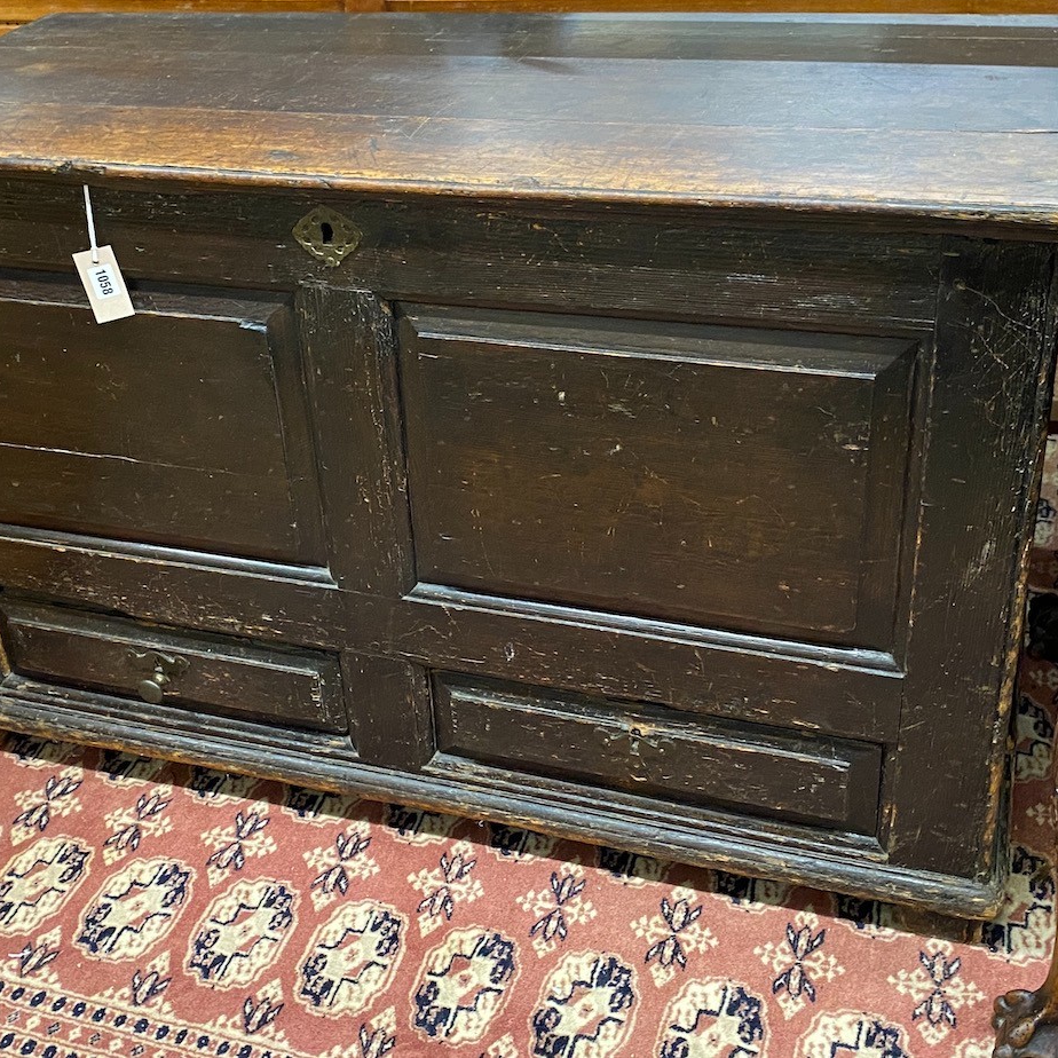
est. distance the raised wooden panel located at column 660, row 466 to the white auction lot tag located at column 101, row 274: 0.56 meters
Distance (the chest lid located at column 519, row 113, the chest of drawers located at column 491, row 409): 0.28 meters
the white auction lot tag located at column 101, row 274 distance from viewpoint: 1.91 meters
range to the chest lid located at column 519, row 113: 1.87 meters
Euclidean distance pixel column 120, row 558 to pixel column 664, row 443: 0.62 meters
